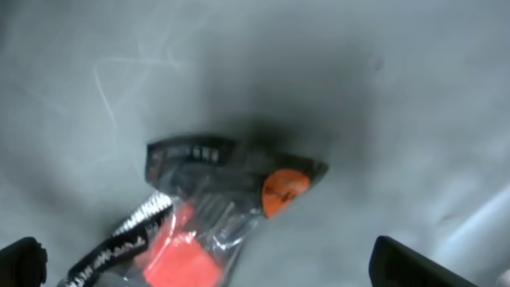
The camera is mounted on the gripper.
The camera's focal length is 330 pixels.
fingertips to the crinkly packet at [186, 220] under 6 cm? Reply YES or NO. YES.
